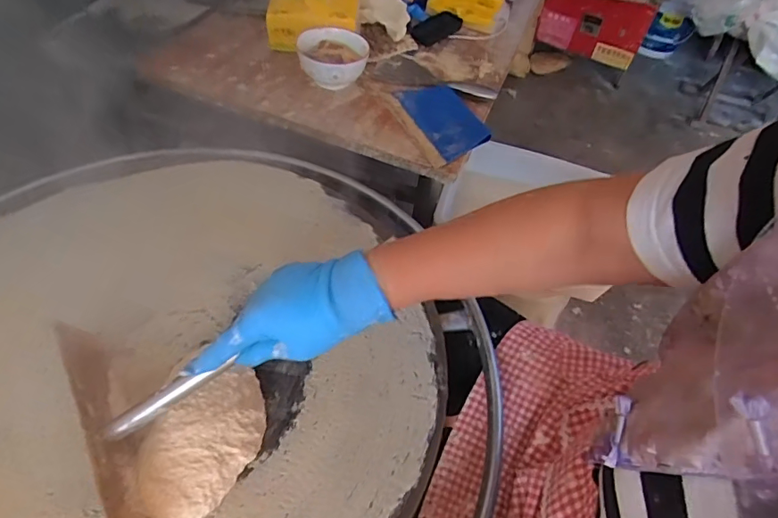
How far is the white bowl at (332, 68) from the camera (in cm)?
85.7
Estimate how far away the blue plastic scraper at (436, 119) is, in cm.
82.9
